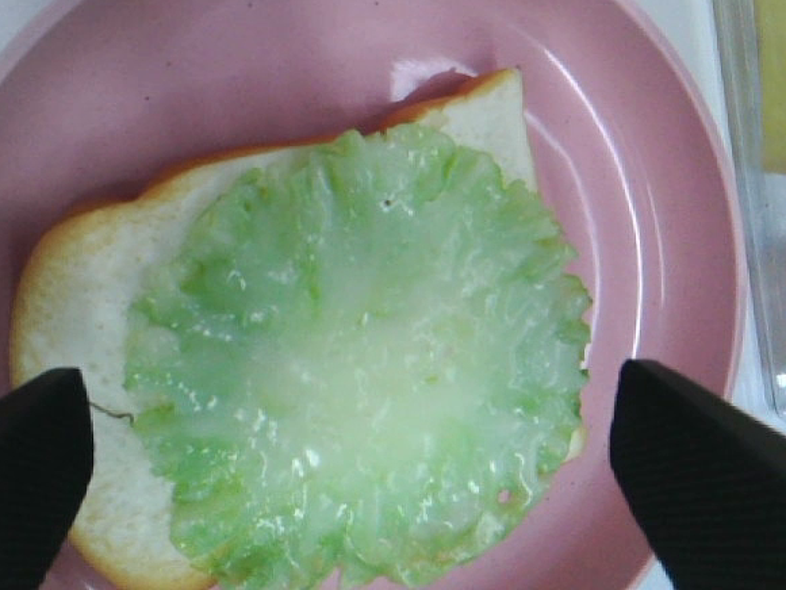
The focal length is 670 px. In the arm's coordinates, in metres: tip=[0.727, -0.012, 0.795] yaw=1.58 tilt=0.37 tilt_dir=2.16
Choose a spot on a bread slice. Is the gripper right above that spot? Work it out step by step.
Bread slice: at (85, 271)
Going straight down, the gripper lands at: (302, 348)
Error right in the image ≈ -0.045 m
Error up in the image ≈ 0.019 m
Image right, in the arm's axes = (cos(yaw), sin(yaw)) = (cos(1.58), sin(1.58)) = (-0.009, 1.000)
Image up, in the arm's axes = (-sin(yaw), cos(yaw)) = (-1.000, -0.009)
Move = error right × image right + error up × image up = -0.045 × (-0.009, 1.000) + 0.019 × (-1.000, -0.009) = (-0.019, -0.045) m
Target = tip + move = (0.727, -0.012) + (-0.019, -0.045) = (0.708, -0.057) m
Distance to move = √((-0.019)² + (-0.045)²) = 0.049 m
Lined up (within 0.02 m)? 0.049 ≥ 0.02, so no
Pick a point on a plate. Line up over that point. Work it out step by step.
Plate: at (194, 49)
Going straight down, the gripper lands at: (302, 348)
Error right in the image ≈ -0.020 m
Error up in the image ≈ 0.067 m
Image right, in the arm's axes = (cos(yaw), sin(yaw)) = (cos(1.58), sin(1.58)) = (-0.009, 1.000)
Image up, in the arm's axes = (-sin(yaw), cos(yaw)) = (-1.000, -0.009)
Move = error right × image right + error up × image up = -0.020 × (-0.009, 1.000) + 0.067 × (-1.000, -0.009) = (-0.067, -0.021) m
Target = tip + move = (0.727, -0.012) + (-0.067, -0.021) = (0.660, -0.033) m
Distance to move = √((-0.067)² + (-0.021)²) = 0.070 m
Lined up already (within 0.02 m)? 0.070 ≥ 0.02, so no
